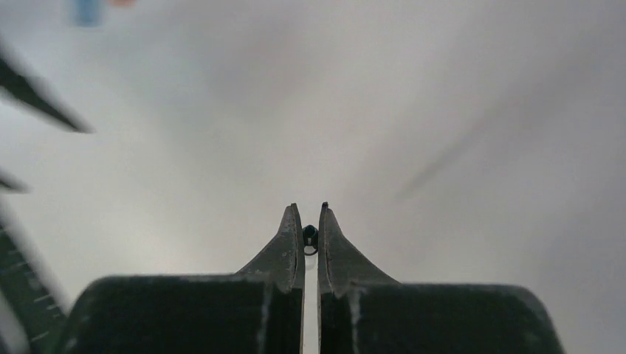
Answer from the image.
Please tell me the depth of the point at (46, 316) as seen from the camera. Estimated at 0.337 meters.
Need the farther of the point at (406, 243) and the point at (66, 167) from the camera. The point at (66, 167) is further.
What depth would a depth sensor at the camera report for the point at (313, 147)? Looks like 0.350 meters.
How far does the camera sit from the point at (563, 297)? Roughly 0.296 meters.
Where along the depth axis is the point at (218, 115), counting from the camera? The point at (218, 115) sits about 0.369 meters away.
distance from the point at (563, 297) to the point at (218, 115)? About 0.400 meters.
